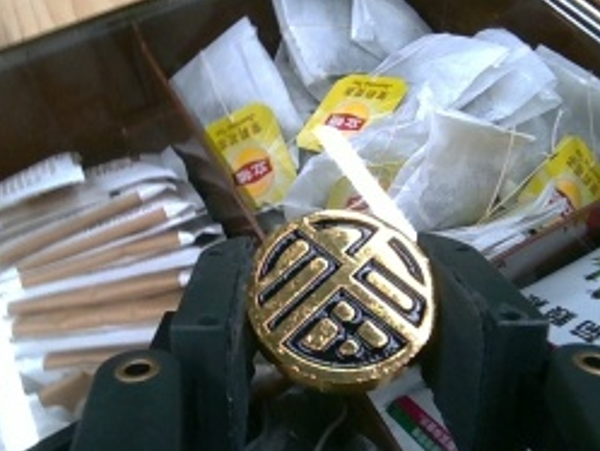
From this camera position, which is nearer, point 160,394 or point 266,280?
point 160,394

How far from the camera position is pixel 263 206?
0.163m

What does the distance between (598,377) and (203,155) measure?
13.3 centimetres

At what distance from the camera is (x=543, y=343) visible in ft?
0.231

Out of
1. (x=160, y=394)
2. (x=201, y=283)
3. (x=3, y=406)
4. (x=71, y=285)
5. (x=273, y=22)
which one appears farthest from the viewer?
(x=273, y=22)

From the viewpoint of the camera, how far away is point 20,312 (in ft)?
0.420

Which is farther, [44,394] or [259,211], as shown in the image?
[259,211]

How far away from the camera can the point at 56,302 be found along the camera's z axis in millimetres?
129

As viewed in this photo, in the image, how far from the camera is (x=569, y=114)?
161mm

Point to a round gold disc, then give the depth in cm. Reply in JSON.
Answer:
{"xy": [340, 300], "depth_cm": 8.9}

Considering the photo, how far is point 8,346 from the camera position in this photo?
0.390ft

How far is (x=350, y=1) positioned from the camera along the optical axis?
19.7 cm

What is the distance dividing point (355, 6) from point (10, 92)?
0.120m

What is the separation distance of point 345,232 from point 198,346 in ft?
0.122

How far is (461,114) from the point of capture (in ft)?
0.492

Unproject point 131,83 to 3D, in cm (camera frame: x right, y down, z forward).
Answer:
(-5.8, -4.9, 18.0)

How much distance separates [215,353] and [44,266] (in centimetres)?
9.0

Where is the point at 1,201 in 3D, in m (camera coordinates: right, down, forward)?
(-0.090, -0.007, 0.154)
